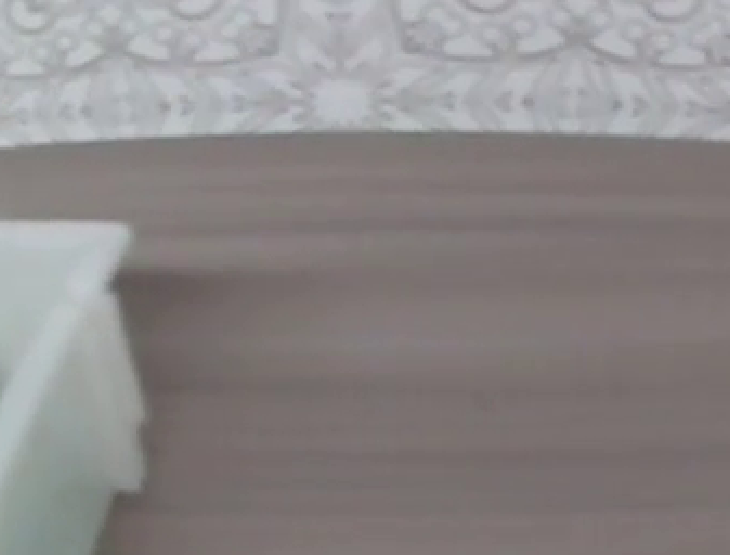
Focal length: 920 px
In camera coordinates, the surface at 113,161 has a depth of 44.7 centimetres.
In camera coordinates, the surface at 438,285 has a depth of 35.8 centimetres.
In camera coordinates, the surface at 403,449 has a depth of 28.9 centimetres.
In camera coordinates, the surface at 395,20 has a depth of 44.8 centimetres.
